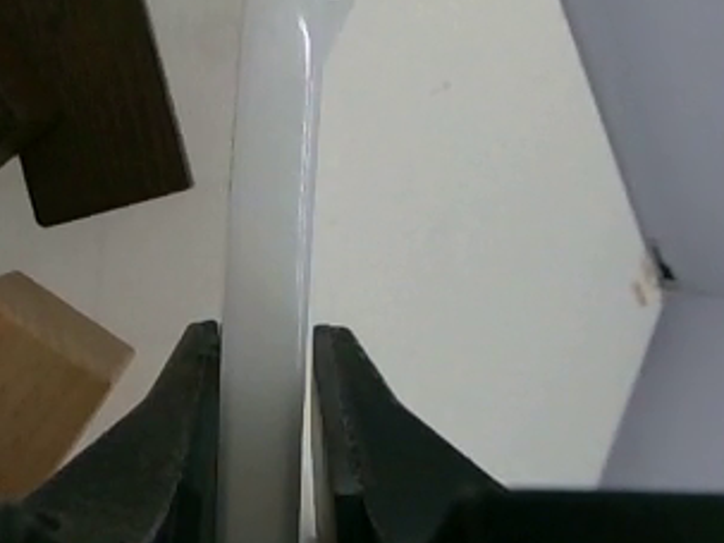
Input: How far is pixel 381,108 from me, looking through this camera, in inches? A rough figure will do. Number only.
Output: 15
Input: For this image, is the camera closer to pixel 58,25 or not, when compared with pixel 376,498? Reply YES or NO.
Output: NO
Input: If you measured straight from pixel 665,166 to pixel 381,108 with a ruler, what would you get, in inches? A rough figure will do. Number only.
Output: 13
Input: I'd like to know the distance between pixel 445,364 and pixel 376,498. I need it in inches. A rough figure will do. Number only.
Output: 14
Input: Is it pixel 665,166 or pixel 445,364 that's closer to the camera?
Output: pixel 445,364
